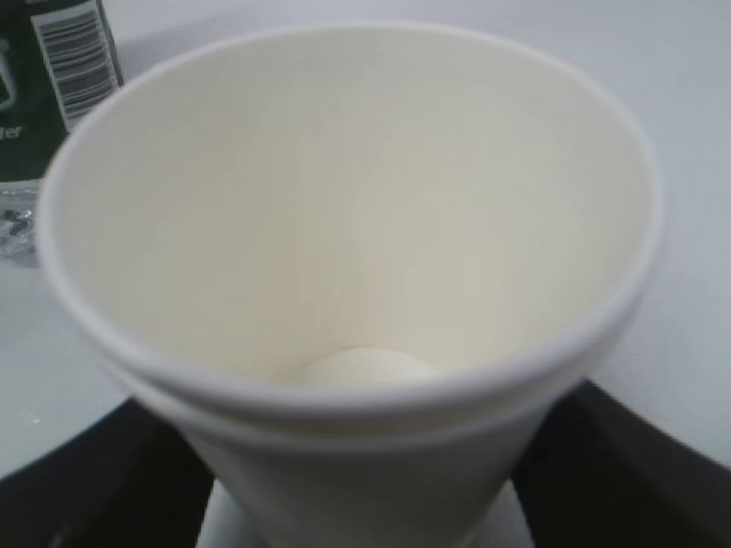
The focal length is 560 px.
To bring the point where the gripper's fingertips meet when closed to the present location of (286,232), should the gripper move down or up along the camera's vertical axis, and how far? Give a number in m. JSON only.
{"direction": "up", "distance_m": 0.030}

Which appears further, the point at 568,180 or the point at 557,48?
the point at 557,48

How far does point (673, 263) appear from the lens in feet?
0.60

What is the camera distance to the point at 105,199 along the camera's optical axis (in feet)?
0.25

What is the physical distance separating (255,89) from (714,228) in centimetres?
17.0

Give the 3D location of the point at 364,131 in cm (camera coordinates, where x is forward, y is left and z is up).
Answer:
(10.6, 0.1, 2.3)

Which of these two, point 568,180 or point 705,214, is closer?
point 568,180

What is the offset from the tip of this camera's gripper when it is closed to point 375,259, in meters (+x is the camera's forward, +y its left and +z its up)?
(0.007, -0.003, 0.024)

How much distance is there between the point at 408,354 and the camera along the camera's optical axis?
0.480 ft

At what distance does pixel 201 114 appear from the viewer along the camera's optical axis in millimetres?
92

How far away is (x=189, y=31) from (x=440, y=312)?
11.35 inches

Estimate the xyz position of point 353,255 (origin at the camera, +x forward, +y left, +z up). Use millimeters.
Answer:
(128, 3, 0)

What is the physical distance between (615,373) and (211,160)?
0.388 ft

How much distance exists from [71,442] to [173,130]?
0.05 meters

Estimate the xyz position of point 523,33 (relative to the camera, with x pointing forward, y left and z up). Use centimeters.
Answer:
(32.6, -9.0, 12.7)

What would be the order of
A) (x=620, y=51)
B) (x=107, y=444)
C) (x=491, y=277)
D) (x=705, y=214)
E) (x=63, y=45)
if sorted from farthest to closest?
(x=620, y=51), (x=705, y=214), (x=63, y=45), (x=491, y=277), (x=107, y=444)

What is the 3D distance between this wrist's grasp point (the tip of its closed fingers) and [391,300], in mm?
21

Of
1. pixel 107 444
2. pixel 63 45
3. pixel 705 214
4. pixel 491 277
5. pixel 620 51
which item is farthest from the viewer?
pixel 620 51

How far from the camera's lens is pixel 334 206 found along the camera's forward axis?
0.12 m

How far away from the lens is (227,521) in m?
0.13

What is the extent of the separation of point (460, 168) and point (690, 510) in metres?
0.06

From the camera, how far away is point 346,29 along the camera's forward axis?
0.314ft

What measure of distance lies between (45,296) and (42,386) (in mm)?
36

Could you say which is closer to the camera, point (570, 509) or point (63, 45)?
point (570, 509)

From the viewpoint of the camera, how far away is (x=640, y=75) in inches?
11.09

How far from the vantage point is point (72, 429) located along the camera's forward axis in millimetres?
144

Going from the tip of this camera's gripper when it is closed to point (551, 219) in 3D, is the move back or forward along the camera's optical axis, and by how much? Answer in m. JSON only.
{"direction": "back", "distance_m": 0.032}
